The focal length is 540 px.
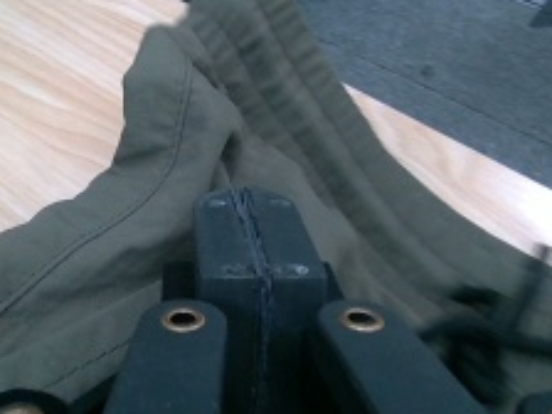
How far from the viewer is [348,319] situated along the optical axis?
76mm

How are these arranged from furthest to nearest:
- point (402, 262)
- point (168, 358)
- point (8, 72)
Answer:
point (8, 72) > point (402, 262) > point (168, 358)

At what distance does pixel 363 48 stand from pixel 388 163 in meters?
1.15

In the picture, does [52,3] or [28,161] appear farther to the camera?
[52,3]

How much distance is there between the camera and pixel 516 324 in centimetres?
23.6

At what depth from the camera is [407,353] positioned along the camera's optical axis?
0.07m

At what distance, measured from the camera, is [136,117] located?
23.9cm

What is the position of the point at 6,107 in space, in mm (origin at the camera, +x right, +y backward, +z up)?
(-162, -301, 60)

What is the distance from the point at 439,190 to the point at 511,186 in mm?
35

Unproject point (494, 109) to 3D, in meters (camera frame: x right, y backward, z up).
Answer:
(0.468, -1.245, 0.213)

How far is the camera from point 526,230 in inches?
10.49

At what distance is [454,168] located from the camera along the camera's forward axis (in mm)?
285

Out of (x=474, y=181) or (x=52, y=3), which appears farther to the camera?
(x=52, y=3)

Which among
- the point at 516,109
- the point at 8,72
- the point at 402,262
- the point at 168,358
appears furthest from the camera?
the point at 516,109

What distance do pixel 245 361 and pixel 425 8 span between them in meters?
1.50

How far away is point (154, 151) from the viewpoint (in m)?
0.24

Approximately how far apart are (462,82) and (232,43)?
113.0cm

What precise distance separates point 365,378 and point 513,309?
0.20 metres

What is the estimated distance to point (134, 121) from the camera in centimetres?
23.9

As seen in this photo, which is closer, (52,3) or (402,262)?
(402,262)

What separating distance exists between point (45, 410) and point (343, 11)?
1479 mm

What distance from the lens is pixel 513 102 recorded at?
1.26 metres

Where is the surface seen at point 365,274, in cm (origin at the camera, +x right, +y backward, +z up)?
(3.8, -24.2, -3.0)
